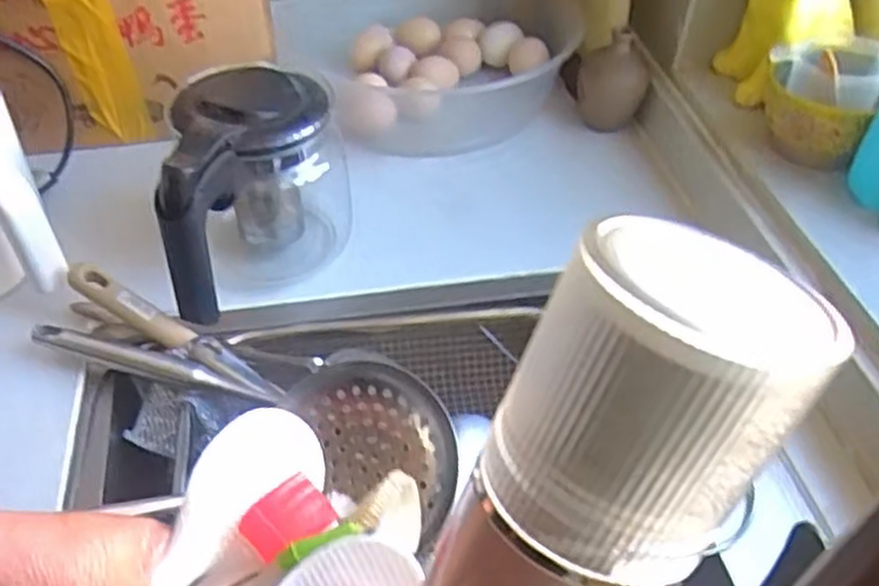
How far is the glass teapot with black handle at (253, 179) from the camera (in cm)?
56.6
